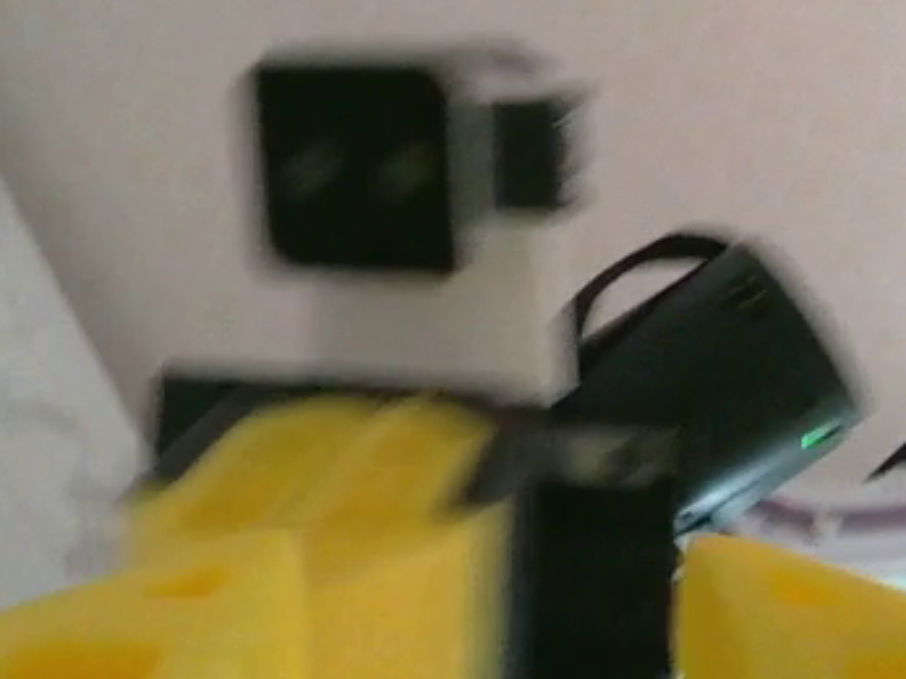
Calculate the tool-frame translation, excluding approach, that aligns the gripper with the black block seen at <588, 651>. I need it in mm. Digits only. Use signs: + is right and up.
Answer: (16, -70)
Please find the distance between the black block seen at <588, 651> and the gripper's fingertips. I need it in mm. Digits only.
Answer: 88
